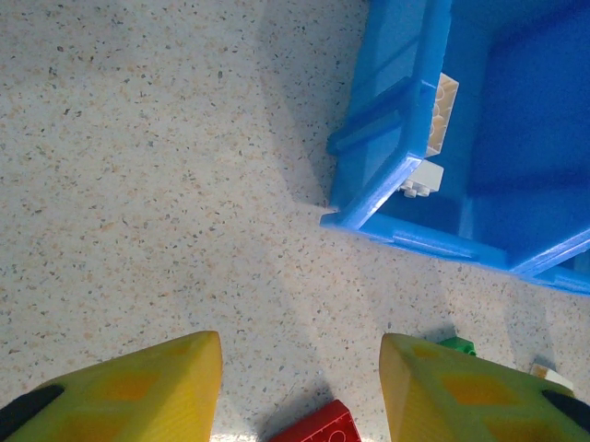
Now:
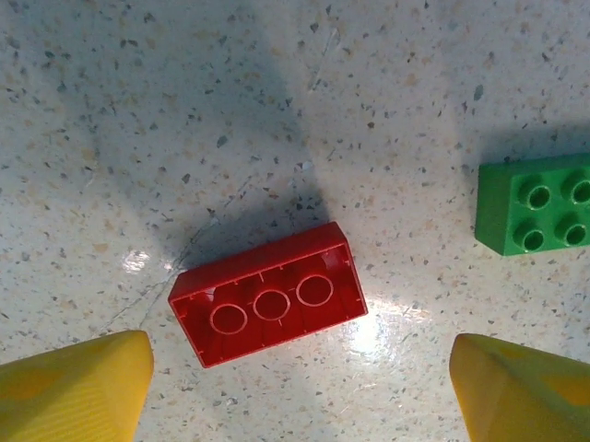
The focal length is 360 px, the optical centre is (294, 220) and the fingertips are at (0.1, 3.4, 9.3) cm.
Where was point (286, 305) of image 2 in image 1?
out of view
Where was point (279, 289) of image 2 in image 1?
out of view
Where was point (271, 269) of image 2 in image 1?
[316, 433]
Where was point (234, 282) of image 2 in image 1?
out of view
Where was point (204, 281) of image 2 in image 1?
out of view
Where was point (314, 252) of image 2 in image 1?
[335, 419]
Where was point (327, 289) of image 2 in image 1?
[343, 437]
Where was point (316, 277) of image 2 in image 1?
[337, 432]
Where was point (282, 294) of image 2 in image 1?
out of view
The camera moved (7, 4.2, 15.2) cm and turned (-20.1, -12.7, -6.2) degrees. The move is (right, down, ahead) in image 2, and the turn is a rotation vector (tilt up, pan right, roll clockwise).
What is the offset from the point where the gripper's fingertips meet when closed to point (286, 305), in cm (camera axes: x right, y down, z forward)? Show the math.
In image 1: out of view, so can't triangulate
Depth by eye ≈ 12.7 cm
Right of the camera = (x − centre x) × depth / focal length = (286 − 294) × 12.7 / 360 = -0.3 cm
Down from the camera = (y − centre y) × depth / focal length = (305 − 220) × 12.7 / 360 = 3.0 cm
From the fingertips = (right, down, depth) − fingertips = (-0.3, 3.0, 12.7) − (0.1, 3.4, 9.3) = (-0.4, -0.4, 3.4) cm
If I closed now, would that point be between the fingertips? no
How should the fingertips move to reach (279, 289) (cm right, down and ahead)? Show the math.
In image 1: out of view, so can't triangulate
Depth by eye ≈ 12.4 cm
Right of the camera = (x − centre x) × depth / focal length = (279 − 294) × 12.4 / 360 = -0.5 cm
Down from the camera = (y − centre y) × depth / focal length = (289 − 220) × 12.4 / 360 = 2.4 cm
From the fingertips = (right, down, depth) − fingertips = (-0.5, 2.4, 12.4) − (0.1, 3.4, 9.3) = (-0.6, -1.0, 3.1) cm
If I closed now, would that point be between the fingertips? no
